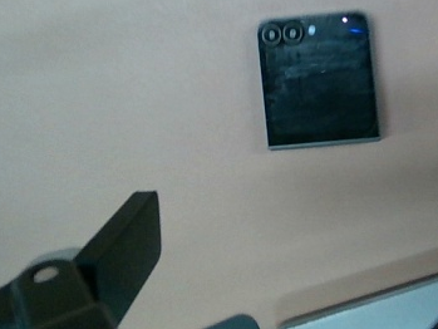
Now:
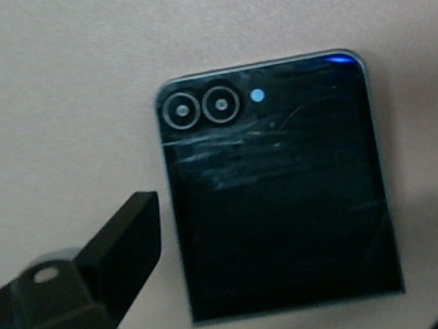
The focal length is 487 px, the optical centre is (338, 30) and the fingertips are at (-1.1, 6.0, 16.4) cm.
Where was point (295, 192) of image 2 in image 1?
[328, 81]
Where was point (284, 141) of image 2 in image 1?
[324, 55]
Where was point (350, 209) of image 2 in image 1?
[356, 92]
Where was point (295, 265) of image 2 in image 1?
[325, 119]
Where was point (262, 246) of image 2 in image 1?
[309, 108]
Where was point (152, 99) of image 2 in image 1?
[254, 27]
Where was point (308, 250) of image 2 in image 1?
[332, 111]
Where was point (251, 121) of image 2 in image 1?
[307, 43]
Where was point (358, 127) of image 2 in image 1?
[363, 50]
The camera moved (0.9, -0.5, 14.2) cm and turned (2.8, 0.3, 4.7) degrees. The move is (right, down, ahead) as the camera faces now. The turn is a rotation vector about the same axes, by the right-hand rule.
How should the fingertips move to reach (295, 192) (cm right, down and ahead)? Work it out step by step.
Same point in image 1: (328, 81)
Lens distortion: small
Corrected for the turn = (328, 81) rotated by (-2.8, -0.3, -4.7) degrees = (331, 106)
Shift in y = 106 - 192 = -86 px
Pixels from centre = 106 - 30 = 76 px
Depth = (focal length * move down - pixels from centre * move ahead) / shift = (487 * (-0.5) - 76 * 14.2) / (-86) = (-243.5 - 1079.2) / (-86) = -1322.7 / (-86) = 15.4 cm
Right of the camera = (x - centre x) * depth / focal length = (295 - 338) * 15.4 / 487 = -1.4 cm
Down from the camera = (y - centre y) * depth / focal length = (192 - 30) * 15.4 / 487 = 5.1 cm
From the fingertips = (right, down, depth) - fingertips = (-1.4, 5.1, 15.4) - (-1.1, 6.0, 16.4) = (-0.3, -0.9, -1.0) cm
Would closing now pinch that exact spot? maybe
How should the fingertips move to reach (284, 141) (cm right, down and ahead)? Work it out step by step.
Same point in image 1: (324, 55)
Lens distortion: small
Corrected for the turn = (324, 55) rotated by (-2.8, -0.3, -4.7) degrees = (324, 80)
Shift in y = 80 - 141 = -61 px
Pixels from centre = 80 - 30 = 50 px
Depth = (focal length * move down - pixels from centre * move ahead) / shift = (487 * (-0.5) - 50 * 14.2) / (-61) = (-243.5 - 710) / (-61) = -953.5 / (-61) = 15.6 cm
Right of the camera = (x - centre x) * depth / focal length = (284 - 338) * 15.6 / 487 = -1.7 cm
Down from the camera = (y - centre y) * depth / focal length = (141 - 30) * 15.6 / 487 = 3.6 cm
From the fingertips = (right, down, depth) - fingertips = (-1.7, 3.6, 15.6) - (-1.1, 6.0, 16.4) = (-0.6, -2.4, -0.8) cm
Would closing now pinch that exact spot? no
